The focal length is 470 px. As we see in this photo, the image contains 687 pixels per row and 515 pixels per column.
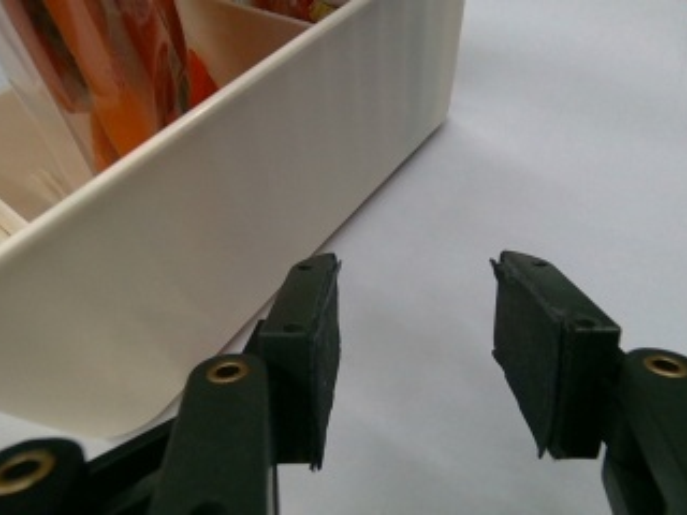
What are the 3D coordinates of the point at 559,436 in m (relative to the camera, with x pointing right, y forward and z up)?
(0.035, 0.073, -0.029)

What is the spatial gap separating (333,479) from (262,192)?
0.09 meters

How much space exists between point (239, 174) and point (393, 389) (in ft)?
0.28

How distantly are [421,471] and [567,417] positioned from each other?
79 millimetres

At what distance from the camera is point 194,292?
0.14 m

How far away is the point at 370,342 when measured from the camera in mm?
167

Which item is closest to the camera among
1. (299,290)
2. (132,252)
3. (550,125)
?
(299,290)

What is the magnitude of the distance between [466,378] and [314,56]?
0.11 m

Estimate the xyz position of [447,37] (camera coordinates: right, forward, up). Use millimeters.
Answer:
(43, 188, 90)

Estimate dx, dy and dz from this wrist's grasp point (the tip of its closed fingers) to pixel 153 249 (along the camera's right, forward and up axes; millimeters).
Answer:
(-63, 5, 8)

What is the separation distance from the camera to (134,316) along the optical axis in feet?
0.40

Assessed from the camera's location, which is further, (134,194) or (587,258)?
(587,258)

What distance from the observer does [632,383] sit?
6.1cm

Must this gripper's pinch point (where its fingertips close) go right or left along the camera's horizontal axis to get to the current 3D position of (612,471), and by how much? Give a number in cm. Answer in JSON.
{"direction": "right", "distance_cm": 2.2}

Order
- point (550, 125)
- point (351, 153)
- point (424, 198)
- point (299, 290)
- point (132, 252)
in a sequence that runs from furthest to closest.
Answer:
point (550, 125) → point (424, 198) → point (351, 153) → point (132, 252) → point (299, 290)

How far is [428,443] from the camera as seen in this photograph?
0.14 metres

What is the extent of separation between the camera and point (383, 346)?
0.543 ft

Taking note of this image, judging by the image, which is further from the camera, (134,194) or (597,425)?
(134,194)

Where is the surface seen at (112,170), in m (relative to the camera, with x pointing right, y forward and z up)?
(-0.046, 0.098, 0.018)

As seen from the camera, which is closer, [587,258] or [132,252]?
[132,252]

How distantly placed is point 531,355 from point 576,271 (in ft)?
0.36

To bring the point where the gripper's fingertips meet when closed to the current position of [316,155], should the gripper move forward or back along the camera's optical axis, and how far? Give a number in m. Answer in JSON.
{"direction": "forward", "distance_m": 0.041}

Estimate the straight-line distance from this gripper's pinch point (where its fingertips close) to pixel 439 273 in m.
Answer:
0.07

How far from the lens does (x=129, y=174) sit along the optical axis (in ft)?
0.33

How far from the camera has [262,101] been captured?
4.73 inches

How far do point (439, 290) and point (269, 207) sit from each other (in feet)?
0.24

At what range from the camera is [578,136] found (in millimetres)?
222
